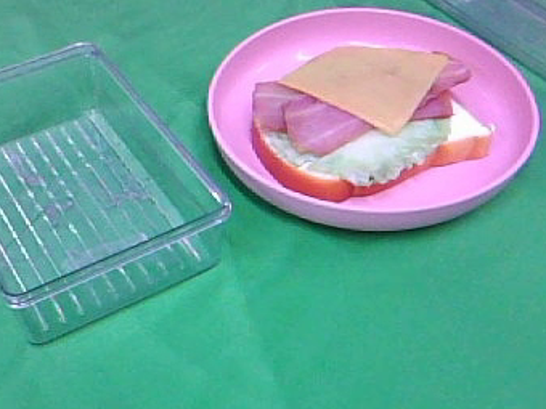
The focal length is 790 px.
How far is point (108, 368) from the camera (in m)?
0.426
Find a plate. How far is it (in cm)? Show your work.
Location: (440, 194)
Edges: (209, 119), (540, 119)
Span in pixels = 540 - 209 = 331 px
Real span: about 20.8 cm
Distance from the camera = focal length * real span / span in pixels = 790 * 20.8 / 331 = 49.6 cm
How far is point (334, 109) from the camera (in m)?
0.509
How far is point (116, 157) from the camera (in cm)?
53.5
